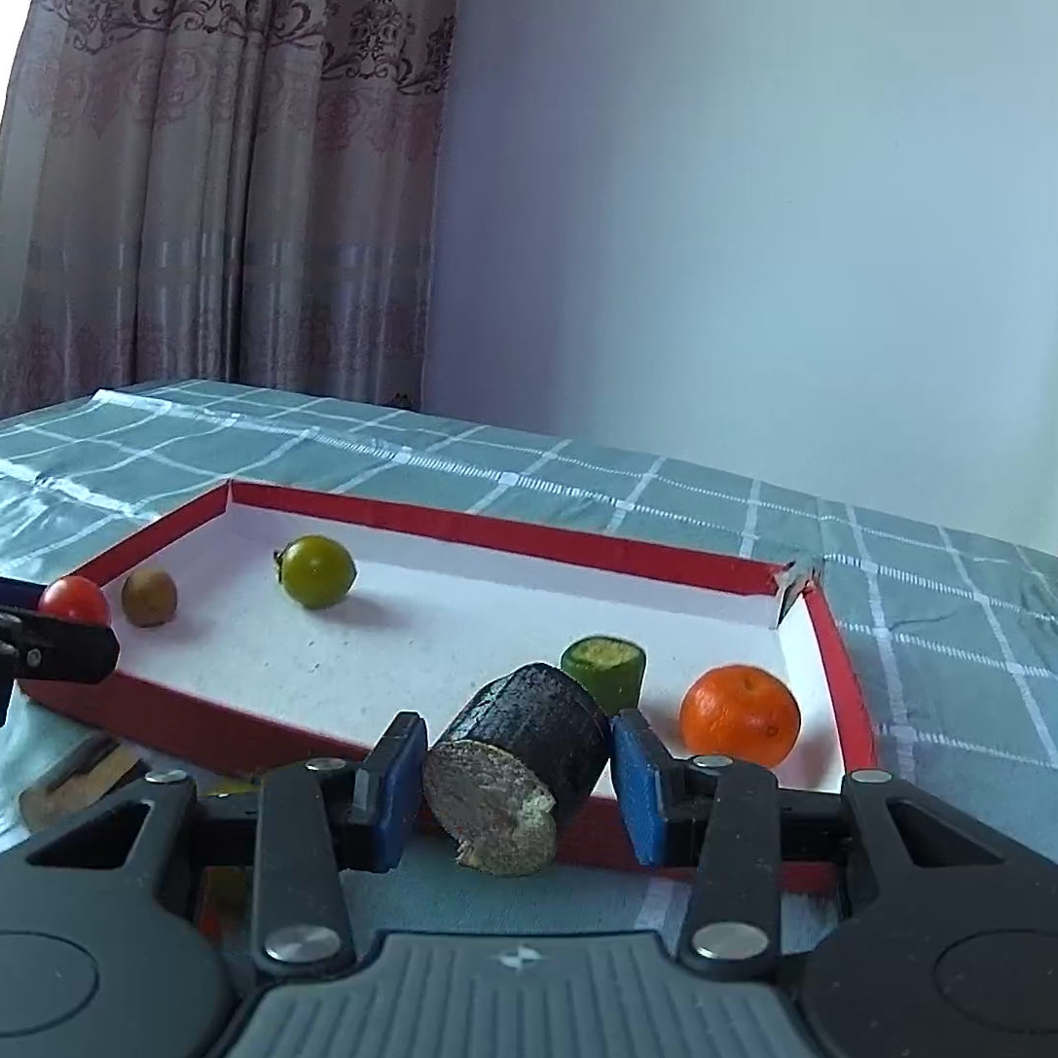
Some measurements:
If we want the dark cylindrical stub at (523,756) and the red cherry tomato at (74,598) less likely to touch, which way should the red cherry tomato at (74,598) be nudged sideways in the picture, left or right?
left
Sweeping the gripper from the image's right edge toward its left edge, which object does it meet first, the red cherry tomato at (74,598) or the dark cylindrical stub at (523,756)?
the dark cylindrical stub
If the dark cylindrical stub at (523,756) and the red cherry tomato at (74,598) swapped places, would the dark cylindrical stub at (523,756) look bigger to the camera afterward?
no
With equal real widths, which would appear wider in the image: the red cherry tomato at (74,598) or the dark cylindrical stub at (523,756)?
the dark cylindrical stub
